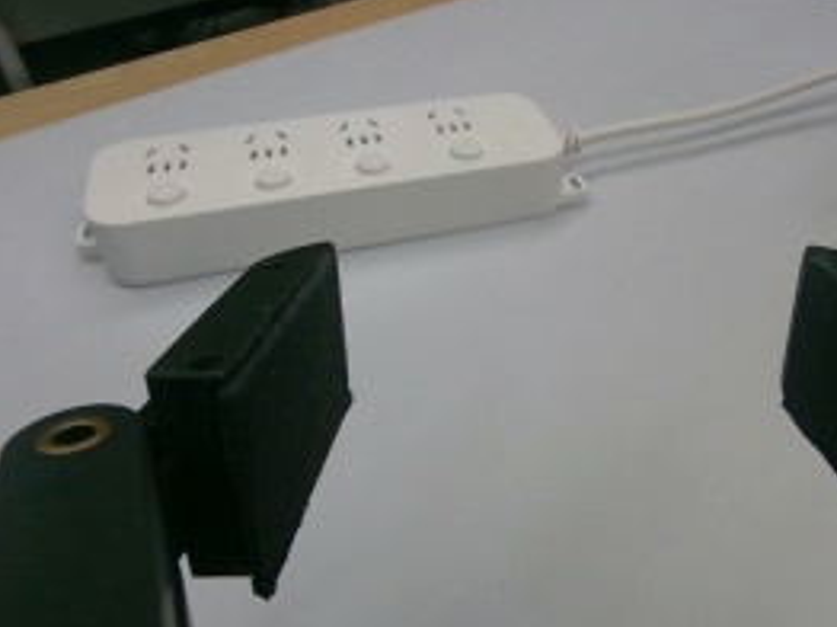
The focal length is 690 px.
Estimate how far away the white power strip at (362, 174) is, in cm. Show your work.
Actual size ≈ 20.1 cm
Endpoints: (83, 221), (562, 141)
Size in the image = √((562 − 83)² + (221 − 141)²) = 486 px
Depth = focal length × actual size ÷ size in the image = 690 × 20.1 ÷ 486 = 28.5 cm
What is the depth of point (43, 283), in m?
0.287
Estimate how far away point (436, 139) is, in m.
0.319
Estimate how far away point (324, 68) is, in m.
0.448
